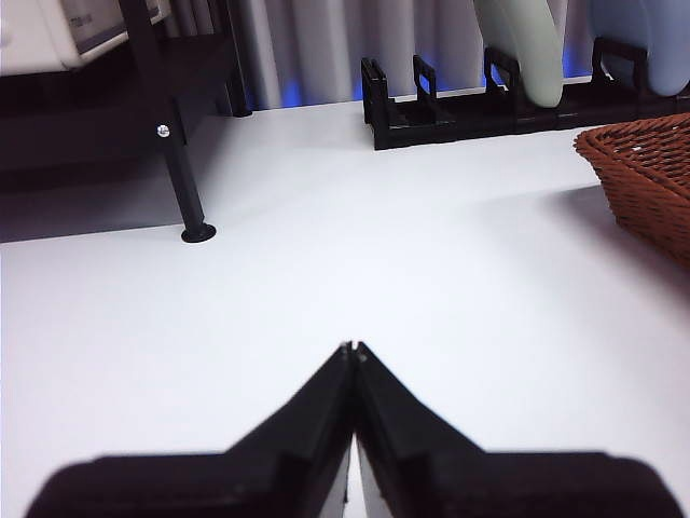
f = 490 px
Q: Looking at this photo, what's the depth of pixel (x=41, y=140) (centimetres)? Format: JSON
A: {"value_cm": 34.8}
Q: Given pixel (x=449, y=384) and pixel (x=444, y=121), return the one farther from the camera. Format: JSON
A: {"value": "pixel (x=444, y=121)"}
Q: Is pixel (x=292, y=33) farther from the camera than pixel (x=603, y=93), or is it the other way around? Format: JSON
A: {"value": "pixel (x=292, y=33)"}
Q: What's the depth to pixel (x=621, y=240) (centimetres)? Format: JSON
A: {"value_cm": 36.8}
Q: Estimate how far from the lens pixel (x=658, y=199) is. Measure in centimetres. Format: JSON
A: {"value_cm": 29.5}
